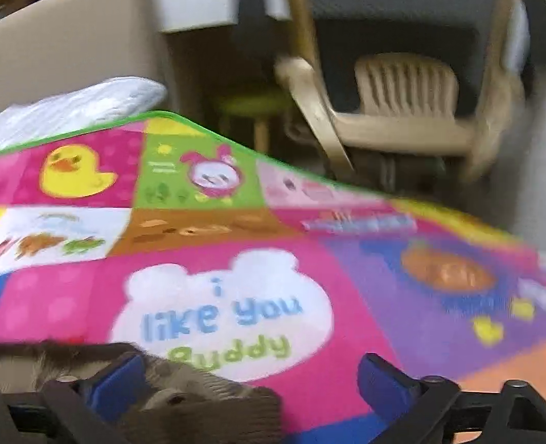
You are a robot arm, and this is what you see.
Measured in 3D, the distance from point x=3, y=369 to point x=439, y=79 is 78.2 centimetres.
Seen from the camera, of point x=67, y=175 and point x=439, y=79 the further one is point x=439, y=79.
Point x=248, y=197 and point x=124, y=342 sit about 37.7 centimetres from each other.
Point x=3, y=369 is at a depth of 20.2 centimetres.
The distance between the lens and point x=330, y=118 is 71.0 centimetres.
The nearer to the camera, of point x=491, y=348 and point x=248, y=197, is point x=491, y=348.
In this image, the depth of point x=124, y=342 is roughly 21.3 centimetres.
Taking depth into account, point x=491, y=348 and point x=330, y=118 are 57.7 centimetres apart.
